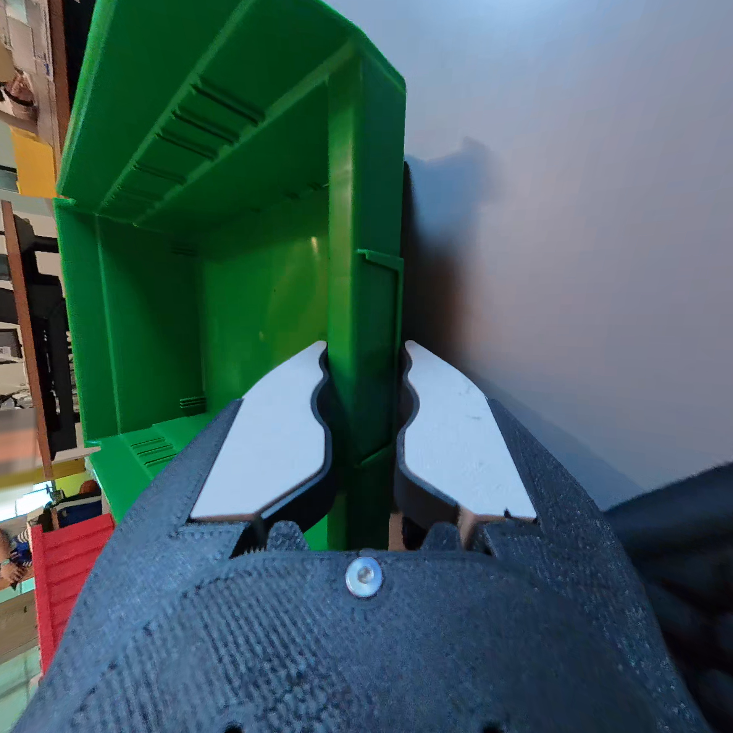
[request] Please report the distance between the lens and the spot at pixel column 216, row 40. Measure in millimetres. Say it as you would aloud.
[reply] ninety-four millimetres
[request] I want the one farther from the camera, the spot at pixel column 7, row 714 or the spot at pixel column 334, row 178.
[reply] the spot at pixel column 7, row 714
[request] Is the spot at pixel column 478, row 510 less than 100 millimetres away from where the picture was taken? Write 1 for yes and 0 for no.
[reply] 1
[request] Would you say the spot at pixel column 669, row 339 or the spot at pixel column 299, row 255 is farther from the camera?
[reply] the spot at pixel column 299, row 255
